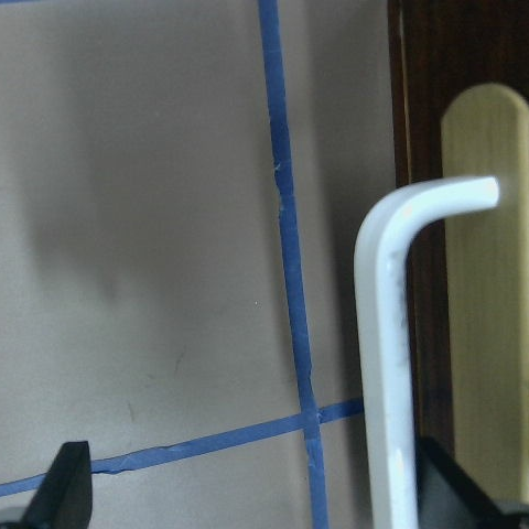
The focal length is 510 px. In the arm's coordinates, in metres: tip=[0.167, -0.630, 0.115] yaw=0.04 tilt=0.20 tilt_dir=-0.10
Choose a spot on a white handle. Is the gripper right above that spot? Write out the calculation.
White handle: pixel (410, 208)
Where the gripper would land: (184, 343)
Gap right in the picture ≈ 0.051 m
Gap up in the picture ≈ 0.074 m
Picture right, in the arm's axes = (cos(yaw), sin(yaw)) = (cos(0.04), sin(0.04)) = (0.999, 0.040)
Picture up, in the arm's axes = (-sin(yaw), cos(yaw)) = (-0.040, 0.999)
Move = gap right * picture right + gap up * picture up = 0.051 * (0.999, 0.040) + 0.074 * (-0.040, 0.999) = (0.048, 0.076) m
Target = tip + move = (0.167, -0.630) + (0.048, 0.076) = (0.215, -0.554) m
Length of the move = sqrt(0.048^2 + 0.076^2) = 0.090 m
Lined up (within 0.02 m)? 0.090 >= 0.02, so no
